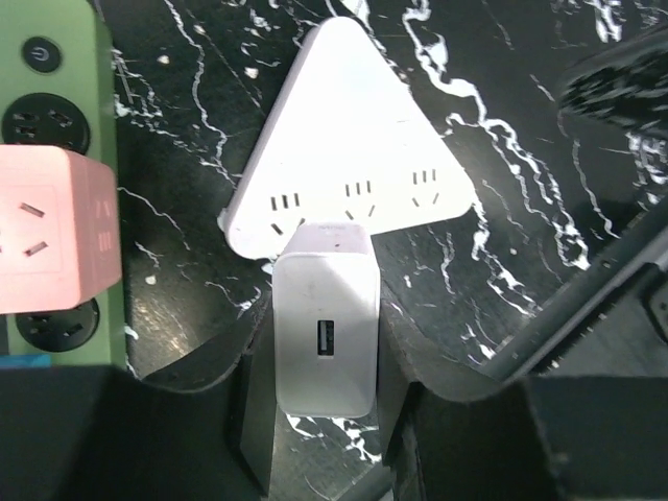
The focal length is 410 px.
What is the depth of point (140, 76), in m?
0.226
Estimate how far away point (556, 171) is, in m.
0.303
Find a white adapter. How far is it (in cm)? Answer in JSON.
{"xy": [326, 281], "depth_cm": 11.8}
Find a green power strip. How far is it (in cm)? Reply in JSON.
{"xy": [56, 42], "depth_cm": 19.0}
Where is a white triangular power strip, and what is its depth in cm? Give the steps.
Pixel: (349, 150)
Endpoints: (225, 234), (414, 103)
Size in the image = sqrt((414 - 225)**2 + (234 - 103)**2) = 230 px
Actual size ~ 12.7 cm
Depth = focal length * actual size / size in the image = 410 * 12.7 / 230 = 22.6 cm
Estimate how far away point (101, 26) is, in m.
0.204
